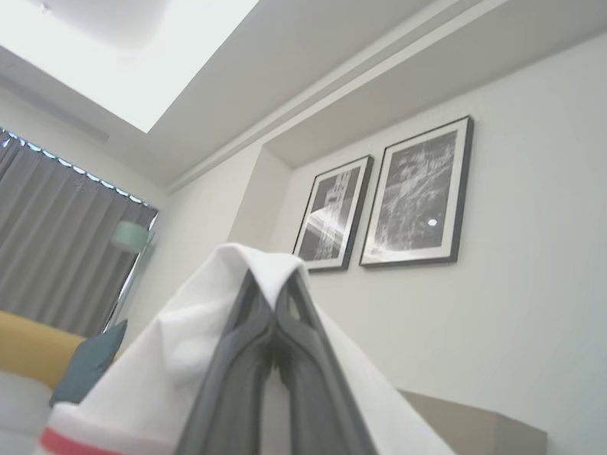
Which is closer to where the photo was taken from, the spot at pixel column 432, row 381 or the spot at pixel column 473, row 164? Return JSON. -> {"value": "spot at pixel column 432, row 381"}
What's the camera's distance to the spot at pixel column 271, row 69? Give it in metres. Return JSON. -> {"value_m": 2.19}
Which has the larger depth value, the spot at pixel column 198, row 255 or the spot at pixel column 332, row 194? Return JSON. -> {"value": "spot at pixel column 198, row 255"}
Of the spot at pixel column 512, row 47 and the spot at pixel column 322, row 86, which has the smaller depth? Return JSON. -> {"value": "spot at pixel column 512, row 47"}
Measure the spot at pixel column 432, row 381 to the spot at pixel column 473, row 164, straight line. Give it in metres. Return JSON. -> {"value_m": 0.82}
